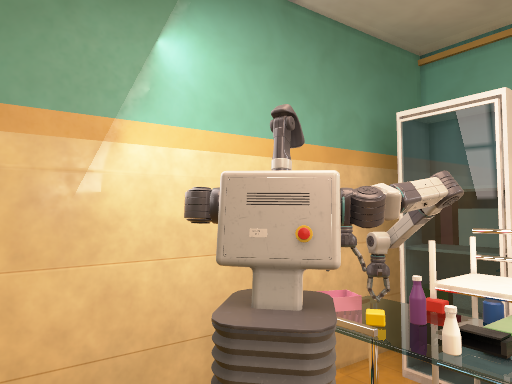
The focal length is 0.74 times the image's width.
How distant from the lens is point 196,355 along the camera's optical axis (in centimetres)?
211.6

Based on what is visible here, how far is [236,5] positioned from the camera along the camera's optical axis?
2.374 metres

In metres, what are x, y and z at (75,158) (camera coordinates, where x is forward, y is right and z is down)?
(1.791, -0.846, -0.157)

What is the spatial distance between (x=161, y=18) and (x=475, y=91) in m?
2.600

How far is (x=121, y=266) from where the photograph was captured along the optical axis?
1896 millimetres

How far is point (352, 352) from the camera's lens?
2.875 metres

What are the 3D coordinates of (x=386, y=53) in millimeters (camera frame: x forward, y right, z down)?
(3288, 1123, -1192)

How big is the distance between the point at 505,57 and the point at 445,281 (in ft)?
7.442

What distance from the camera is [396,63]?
3.371m

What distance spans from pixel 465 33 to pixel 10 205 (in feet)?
11.285

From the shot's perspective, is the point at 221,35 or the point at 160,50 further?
the point at 221,35

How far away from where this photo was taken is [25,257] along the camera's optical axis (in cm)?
165.7

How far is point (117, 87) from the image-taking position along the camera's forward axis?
1.920 meters

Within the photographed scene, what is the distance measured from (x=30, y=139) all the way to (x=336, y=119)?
6.626 ft

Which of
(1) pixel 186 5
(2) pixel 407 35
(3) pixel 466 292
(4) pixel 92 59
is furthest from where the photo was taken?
(2) pixel 407 35

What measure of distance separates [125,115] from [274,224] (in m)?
1.225

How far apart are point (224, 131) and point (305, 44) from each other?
0.974 meters

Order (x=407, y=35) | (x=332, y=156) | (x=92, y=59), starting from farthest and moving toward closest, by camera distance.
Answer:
(x=407, y=35)
(x=332, y=156)
(x=92, y=59)

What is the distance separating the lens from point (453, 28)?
3.056 m

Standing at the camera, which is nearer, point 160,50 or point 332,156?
point 160,50

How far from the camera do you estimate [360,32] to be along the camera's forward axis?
3089mm

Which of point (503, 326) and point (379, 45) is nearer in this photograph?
point (503, 326)

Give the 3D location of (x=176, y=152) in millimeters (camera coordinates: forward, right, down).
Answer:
(2095, -436, -217)
